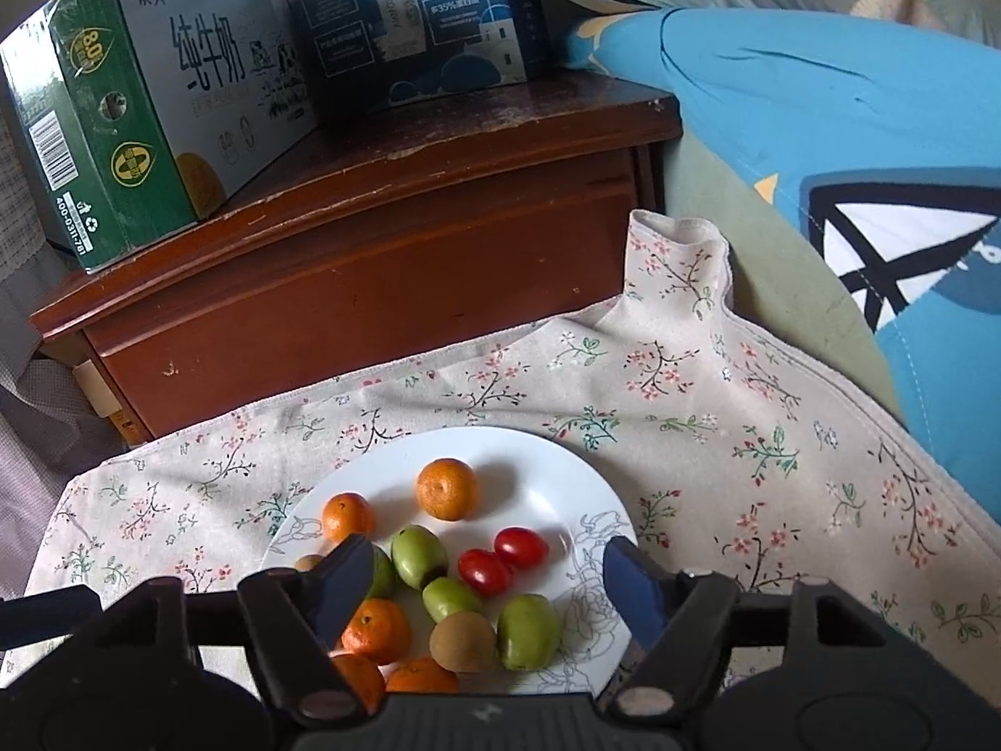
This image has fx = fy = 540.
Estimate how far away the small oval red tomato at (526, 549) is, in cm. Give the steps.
Actual span ≈ 2.7 cm
Endpoints: (494, 538), (546, 556)
Span in pixels = √((546 - 494)² + (556 - 538)²) = 55 px
Depth = focal length · actual span / span in pixels = 540 · 2.7 / 55 = 26.5 cm
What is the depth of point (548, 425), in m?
0.32
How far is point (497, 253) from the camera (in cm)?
35.4
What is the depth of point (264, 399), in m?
0.40
